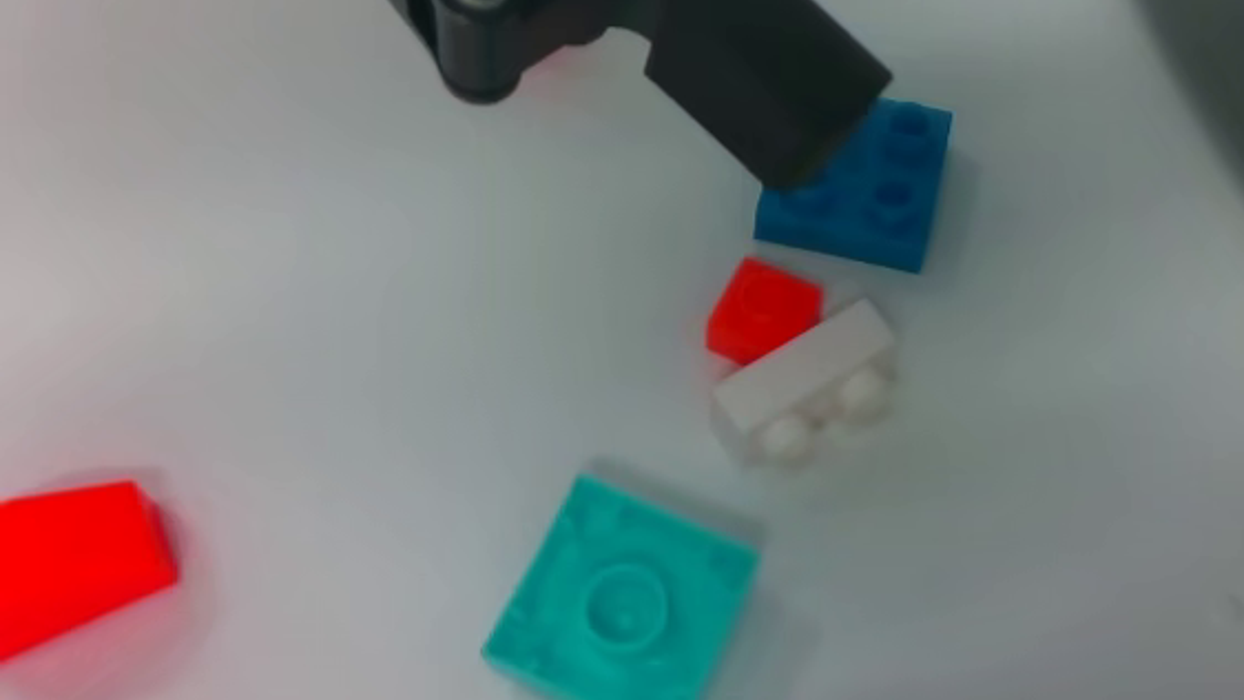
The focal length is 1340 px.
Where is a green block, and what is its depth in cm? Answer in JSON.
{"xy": [616, 623], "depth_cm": 20.2}
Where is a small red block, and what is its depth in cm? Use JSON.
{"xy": [769, 306], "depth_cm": 23.0}
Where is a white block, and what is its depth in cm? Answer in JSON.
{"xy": [828, 375], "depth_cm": 21.9}
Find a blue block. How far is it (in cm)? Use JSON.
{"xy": [868, 209], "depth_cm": 24.0}
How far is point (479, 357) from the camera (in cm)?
23.5
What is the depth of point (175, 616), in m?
0.212
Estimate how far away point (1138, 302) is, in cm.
24.2
